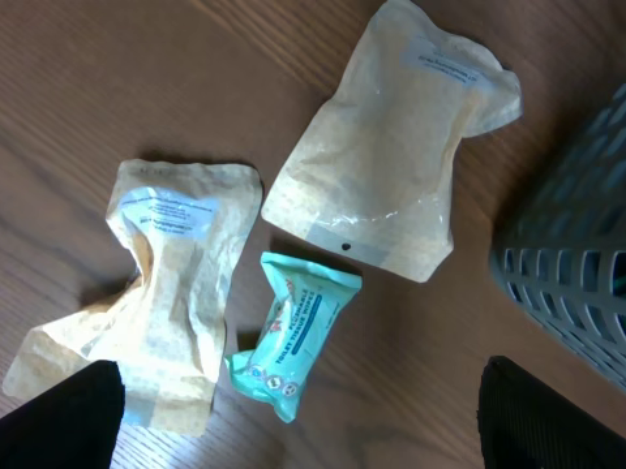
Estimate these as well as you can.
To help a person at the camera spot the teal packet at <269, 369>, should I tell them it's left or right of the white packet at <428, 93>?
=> left
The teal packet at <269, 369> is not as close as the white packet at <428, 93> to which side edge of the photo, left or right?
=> right
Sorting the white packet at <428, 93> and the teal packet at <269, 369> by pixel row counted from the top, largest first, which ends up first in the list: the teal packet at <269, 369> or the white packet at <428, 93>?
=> the teal packet
